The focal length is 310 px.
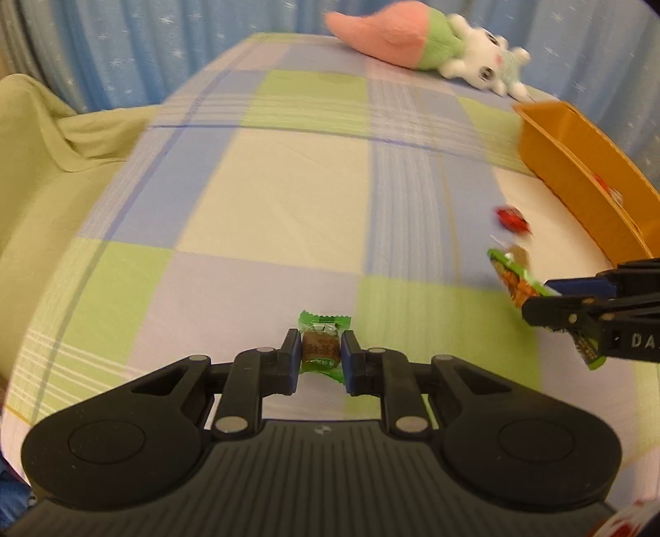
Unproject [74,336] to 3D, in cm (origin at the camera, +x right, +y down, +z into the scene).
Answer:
(-19.4, 5.8, 17.8)

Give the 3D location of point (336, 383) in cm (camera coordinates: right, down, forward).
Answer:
(0.8, 7.5, 18.0)

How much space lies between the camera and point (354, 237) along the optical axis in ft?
0.796

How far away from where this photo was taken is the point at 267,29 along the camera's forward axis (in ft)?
1.958

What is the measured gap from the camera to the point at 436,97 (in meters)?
0.398

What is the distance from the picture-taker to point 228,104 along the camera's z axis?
0.350 meters

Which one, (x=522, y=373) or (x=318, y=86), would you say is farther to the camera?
(x=318, y=86)

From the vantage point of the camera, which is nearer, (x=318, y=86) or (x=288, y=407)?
(x=288, y=407)

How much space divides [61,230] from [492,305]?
3.254 ft

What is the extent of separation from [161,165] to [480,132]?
15.62 inches

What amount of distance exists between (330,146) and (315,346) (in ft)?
0.746

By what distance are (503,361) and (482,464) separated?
0.179 meters

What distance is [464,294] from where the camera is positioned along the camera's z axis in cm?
21.9

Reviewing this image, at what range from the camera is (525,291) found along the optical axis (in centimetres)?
16.5

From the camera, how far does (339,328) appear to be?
0.156 meters

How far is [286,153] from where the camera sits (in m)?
0.297

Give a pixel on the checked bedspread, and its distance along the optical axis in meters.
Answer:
[288,186], 0.271 meters

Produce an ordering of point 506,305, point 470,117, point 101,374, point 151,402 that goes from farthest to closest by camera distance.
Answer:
1. point 470,117
2. point 506,305
3. point 101,374
4. point 151,402

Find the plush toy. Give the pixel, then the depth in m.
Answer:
[429, 49], 0.387 m
